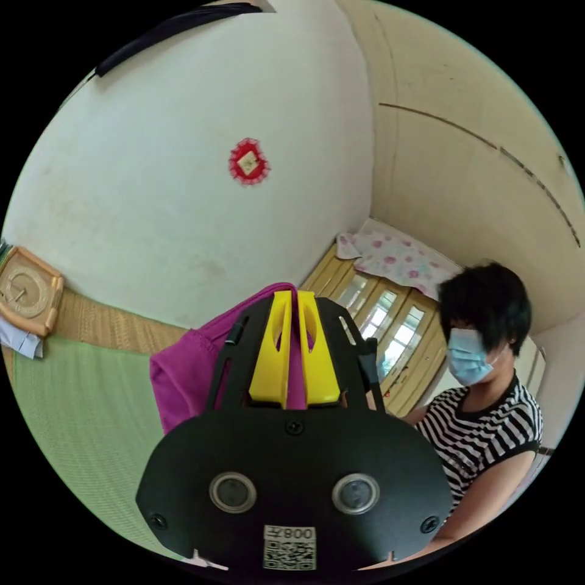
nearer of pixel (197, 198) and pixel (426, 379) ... pixel (197, 198)
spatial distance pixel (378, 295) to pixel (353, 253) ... 1.8 feet
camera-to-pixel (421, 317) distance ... 5.2 feet
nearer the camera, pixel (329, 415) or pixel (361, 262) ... pixel (329, 415)
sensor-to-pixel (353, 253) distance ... 6.2 feet
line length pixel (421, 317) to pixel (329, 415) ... 6.9 feet
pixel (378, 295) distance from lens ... 5.9 feet
